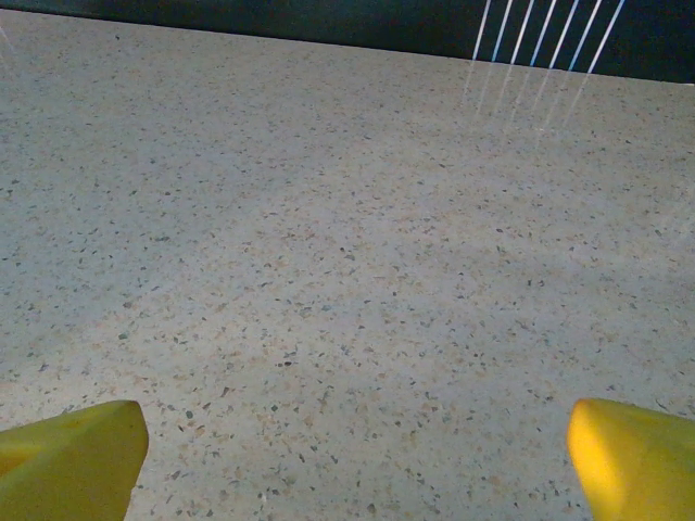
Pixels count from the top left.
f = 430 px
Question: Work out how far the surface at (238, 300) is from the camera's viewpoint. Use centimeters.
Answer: Around 20.4 cm.

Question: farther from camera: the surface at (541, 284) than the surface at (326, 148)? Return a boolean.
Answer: False

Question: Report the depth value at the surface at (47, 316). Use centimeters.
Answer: Around 19.2 cm.

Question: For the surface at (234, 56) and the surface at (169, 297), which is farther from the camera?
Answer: The surface at (234, 56).

